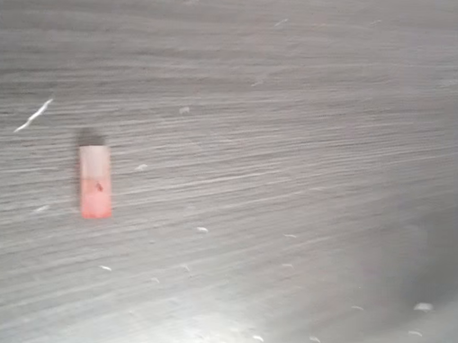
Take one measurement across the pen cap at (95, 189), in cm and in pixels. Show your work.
True size ≈ 3.6 cm
Edge pixels: (94, 146), (96, 218)
Size in the image = sqrt((96 - 94)^2 + (218 - 146)^2) = 72 px
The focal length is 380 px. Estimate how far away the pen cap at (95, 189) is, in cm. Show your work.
Depth = focal length * true size / size in the image = 380 * 3.6 / 72 = 19.0 cm
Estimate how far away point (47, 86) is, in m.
0.201
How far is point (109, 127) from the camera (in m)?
0.215
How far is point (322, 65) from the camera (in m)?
0.281
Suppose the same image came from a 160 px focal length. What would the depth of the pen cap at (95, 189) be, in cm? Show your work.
Depth = focal length * true size / size in the image = 160 * 3.6 / 72 = 8.0 cm
